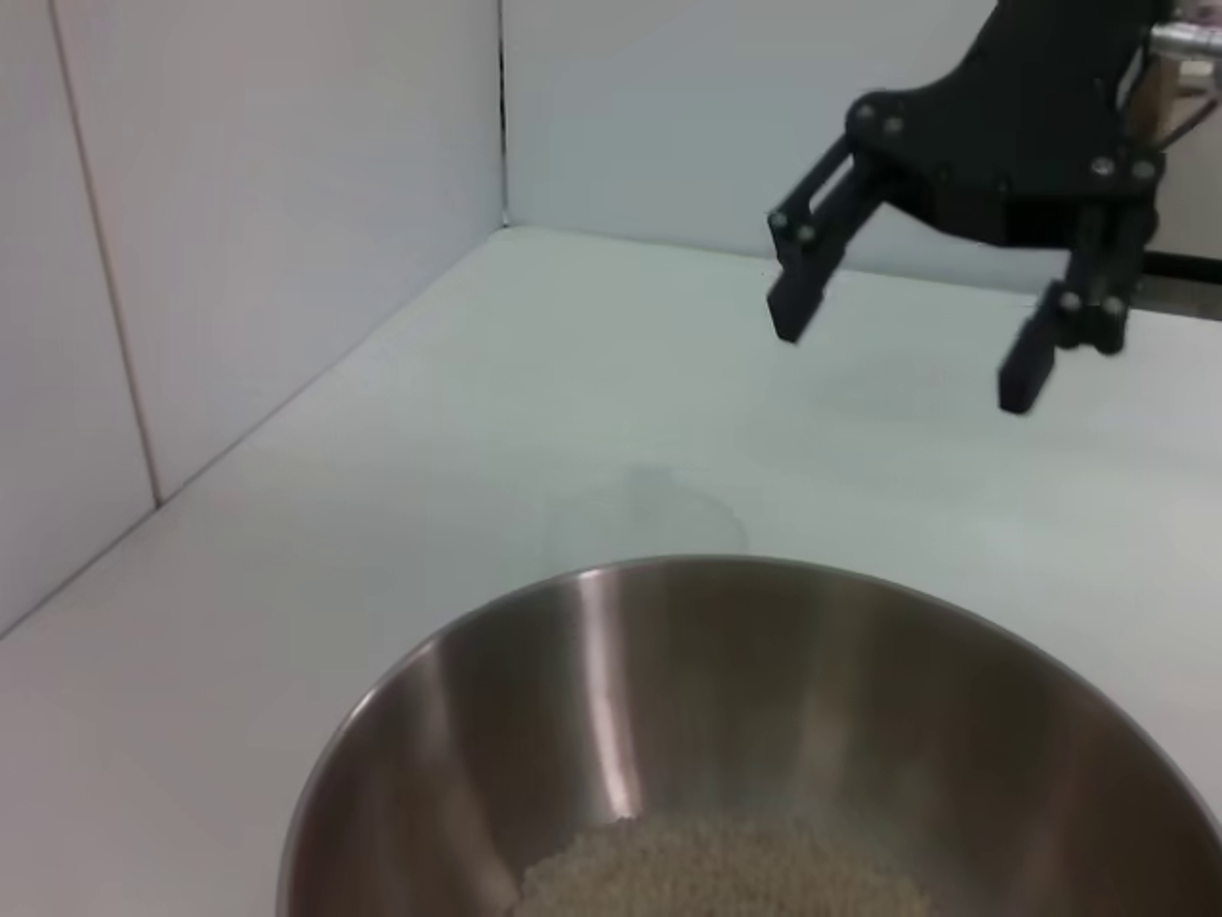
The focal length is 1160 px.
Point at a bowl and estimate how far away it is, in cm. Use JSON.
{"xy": [764, 669], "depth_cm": 38.2}
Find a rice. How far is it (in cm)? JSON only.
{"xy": [726, 887], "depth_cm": 36.4}
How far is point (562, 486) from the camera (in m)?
0.561
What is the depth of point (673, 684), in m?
0.383
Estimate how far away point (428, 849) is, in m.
0.336
